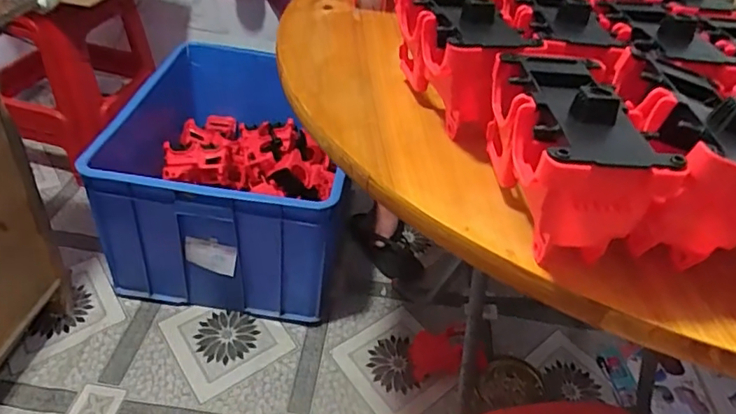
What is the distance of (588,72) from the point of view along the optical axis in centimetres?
40.1

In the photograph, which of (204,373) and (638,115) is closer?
(638,115)

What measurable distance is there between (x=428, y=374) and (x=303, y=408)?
0.260 meters

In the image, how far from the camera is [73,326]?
45.31 inches

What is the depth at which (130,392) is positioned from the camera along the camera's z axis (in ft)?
3.424

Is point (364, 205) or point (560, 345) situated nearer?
point (560, 345)

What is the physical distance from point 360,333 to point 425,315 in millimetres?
176

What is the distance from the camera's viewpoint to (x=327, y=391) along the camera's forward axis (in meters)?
1.087

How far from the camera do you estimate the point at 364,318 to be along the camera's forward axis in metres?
1.236

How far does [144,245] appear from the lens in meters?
1.119

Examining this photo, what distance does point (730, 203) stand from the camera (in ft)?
1.043

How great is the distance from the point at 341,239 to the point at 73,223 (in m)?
0.717

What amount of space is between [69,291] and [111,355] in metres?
0.178

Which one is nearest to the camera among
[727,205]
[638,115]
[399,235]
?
[727,205]

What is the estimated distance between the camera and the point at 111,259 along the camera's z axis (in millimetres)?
1210

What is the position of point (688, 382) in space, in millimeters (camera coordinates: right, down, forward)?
(677, 370, 1171)

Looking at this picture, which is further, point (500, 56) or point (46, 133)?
point (46, 133)

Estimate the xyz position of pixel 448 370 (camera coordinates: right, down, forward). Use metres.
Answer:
(0.163, 0.330, 1.120)

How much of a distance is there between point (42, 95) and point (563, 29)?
1.714 metres

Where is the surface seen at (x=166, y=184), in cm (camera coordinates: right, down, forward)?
(-37.2, -4.1, 102.6)

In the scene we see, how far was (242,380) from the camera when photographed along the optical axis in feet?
3.555

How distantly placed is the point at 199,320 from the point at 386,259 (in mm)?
461

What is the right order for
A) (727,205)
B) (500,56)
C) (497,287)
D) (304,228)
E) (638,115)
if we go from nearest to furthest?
(727,205) → (638,115) → (500,56) → (304,228) → (497,287)
